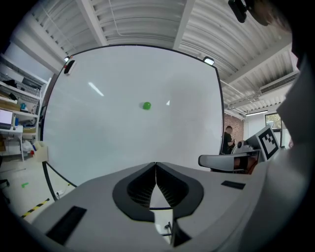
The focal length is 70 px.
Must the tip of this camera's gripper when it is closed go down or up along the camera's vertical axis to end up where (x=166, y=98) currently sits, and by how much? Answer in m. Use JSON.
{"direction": "up", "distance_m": 0.167}

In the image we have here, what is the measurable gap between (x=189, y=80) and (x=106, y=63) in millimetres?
454

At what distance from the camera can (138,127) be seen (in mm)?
280

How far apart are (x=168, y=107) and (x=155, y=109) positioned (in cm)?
5.5

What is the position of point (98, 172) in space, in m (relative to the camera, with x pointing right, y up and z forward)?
(-0.254, -0.205, 0.241)

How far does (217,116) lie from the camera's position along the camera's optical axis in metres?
0.34

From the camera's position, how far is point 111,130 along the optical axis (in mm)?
266

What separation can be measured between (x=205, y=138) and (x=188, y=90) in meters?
0.24

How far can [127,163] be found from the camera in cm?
26.3

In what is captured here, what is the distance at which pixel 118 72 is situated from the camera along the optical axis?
289 millimetres

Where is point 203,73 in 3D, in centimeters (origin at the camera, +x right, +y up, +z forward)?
(28.2, 31.0, 35.2)

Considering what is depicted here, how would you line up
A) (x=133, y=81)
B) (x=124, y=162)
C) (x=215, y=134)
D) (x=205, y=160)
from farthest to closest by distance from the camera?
(x=215, y=134) > (x=133, y=81) > (x=124, y=162) > (x=205, y=160)

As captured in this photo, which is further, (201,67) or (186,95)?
(201,67)

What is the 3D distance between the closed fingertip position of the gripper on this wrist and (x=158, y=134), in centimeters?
17.9

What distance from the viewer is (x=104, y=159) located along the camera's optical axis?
0.25 m

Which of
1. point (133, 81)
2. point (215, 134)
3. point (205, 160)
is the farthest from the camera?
point (215, 134)

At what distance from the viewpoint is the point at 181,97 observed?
0.32 metres

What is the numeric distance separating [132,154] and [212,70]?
0.70 meters

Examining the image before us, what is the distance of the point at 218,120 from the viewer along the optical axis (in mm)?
335

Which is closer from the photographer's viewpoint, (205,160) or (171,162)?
(205,160)

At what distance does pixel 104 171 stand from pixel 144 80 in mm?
436

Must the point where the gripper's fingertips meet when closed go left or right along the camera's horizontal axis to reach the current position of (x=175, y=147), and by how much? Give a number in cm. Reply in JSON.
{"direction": "right", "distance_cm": 6.7}

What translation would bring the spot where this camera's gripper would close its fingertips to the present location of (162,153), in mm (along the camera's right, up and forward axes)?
(12, -58, 174)

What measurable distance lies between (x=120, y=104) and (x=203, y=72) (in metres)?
0.49

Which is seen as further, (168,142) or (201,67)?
(201,67)

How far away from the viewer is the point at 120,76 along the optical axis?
289mm

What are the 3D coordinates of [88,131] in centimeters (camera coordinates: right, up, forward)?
(-29.2, -2.5, 25.2)
